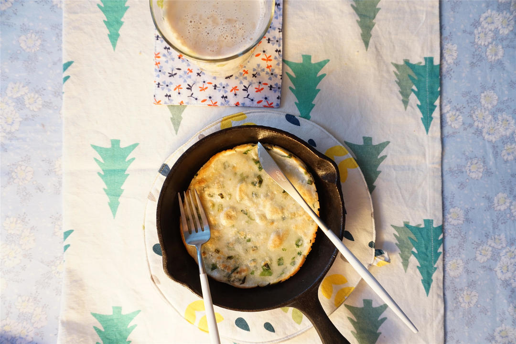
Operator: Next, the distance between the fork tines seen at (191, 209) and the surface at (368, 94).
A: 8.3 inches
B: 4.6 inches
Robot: A
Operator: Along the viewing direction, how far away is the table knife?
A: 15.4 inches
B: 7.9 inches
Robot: A
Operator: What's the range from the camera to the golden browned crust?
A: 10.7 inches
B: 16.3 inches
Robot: B
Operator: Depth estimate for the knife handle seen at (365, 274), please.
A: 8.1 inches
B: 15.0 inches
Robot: B
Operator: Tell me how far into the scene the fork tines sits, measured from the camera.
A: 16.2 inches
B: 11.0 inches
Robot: A
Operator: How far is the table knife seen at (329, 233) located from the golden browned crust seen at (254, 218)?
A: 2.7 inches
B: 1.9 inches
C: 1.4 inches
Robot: A
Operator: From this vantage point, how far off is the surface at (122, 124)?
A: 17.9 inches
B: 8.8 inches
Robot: A
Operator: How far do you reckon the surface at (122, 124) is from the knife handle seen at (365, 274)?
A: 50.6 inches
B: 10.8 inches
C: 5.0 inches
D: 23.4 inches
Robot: B
